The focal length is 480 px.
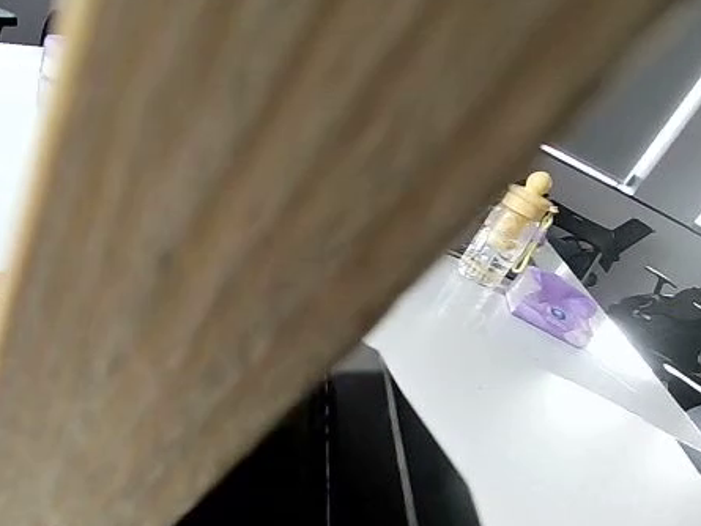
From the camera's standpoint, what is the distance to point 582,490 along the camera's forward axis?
38.6 cm

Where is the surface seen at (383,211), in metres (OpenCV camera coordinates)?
(0.003, -0.005, 0.046)

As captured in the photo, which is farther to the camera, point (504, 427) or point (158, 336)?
point (504, 427)

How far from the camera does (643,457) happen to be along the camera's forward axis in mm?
482

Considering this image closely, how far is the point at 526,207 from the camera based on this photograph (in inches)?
29.53

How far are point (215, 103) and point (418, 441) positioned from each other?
0.167ft

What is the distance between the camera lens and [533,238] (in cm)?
77.3

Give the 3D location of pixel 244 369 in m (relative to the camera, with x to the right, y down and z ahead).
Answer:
(-0.011, 0.011, 0.047)

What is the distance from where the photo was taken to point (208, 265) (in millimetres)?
47

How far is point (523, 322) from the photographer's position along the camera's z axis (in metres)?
0.700

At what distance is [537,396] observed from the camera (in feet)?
1.669

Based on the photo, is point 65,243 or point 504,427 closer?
point 65,243

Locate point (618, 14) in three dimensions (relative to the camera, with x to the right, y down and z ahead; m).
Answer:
(0.021, -0.019, 0.041)

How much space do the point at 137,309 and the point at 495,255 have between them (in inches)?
30.56

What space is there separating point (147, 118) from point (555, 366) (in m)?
0.639

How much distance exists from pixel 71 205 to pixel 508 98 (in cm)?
4.1

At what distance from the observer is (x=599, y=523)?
357mm

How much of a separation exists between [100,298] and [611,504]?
18.26 inches

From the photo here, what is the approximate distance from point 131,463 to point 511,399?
47.6 centimetres

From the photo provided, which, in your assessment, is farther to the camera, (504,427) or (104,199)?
(504,427)

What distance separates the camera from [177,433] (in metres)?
0.051
